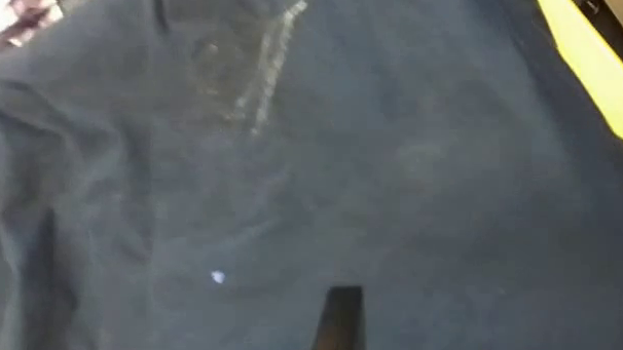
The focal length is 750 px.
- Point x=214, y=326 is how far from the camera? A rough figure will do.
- approx. 29 cm
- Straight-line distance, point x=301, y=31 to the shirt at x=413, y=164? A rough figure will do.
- approx. 7 cm
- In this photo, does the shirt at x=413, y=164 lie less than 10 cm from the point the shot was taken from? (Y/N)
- N
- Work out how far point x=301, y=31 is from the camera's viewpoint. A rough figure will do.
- approx. 30 cm
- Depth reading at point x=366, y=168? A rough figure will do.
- approx. 28 cm
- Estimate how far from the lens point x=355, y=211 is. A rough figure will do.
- approx. 28 cm
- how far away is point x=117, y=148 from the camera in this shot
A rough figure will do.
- approx. 32 cm
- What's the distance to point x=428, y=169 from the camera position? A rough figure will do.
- approx. 27 cm
